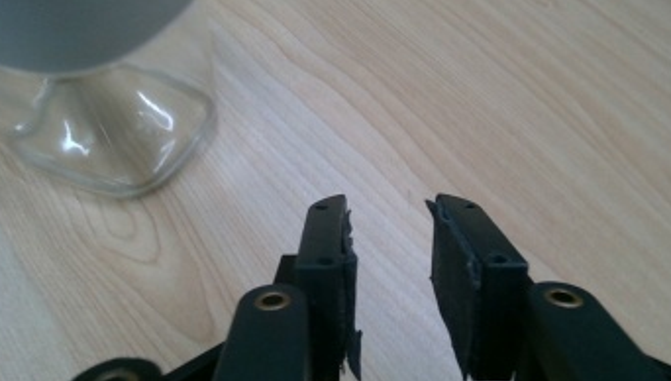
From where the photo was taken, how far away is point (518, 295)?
0.071 meters

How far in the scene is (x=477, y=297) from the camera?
0.072 metres

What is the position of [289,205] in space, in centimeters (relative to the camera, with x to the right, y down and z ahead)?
(-2.0, 0.6, 18.4)

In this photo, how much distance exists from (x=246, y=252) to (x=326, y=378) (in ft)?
0.319

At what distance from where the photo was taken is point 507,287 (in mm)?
71

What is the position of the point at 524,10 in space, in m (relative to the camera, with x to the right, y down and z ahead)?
(0.130, -0.124, 0.289)

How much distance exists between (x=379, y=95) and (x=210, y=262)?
0.121 metres

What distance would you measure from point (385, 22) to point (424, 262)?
0.505 feet

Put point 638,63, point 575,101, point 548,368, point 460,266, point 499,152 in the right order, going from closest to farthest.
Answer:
point 548,368
point 460,266
point 499,152
point 575,101
point 638,63

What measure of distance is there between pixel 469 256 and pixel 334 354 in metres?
0.031

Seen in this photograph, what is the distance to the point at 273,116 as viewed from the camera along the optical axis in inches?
8.17

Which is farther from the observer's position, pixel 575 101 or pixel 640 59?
pixel 640 59

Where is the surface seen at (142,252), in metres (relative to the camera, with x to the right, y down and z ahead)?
(-0.073, 0.023, 0.164)

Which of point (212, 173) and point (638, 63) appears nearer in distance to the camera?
point (212, 173)

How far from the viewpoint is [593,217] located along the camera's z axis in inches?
8.04

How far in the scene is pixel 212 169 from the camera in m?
0.187

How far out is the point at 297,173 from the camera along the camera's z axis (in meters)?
0.193

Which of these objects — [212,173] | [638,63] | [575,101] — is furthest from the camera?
[638,63]

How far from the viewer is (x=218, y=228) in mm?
174

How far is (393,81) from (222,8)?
104 millimetres

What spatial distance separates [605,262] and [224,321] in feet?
0.559

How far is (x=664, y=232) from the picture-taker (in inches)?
8.08

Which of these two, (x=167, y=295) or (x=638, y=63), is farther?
(x=638, y=63)
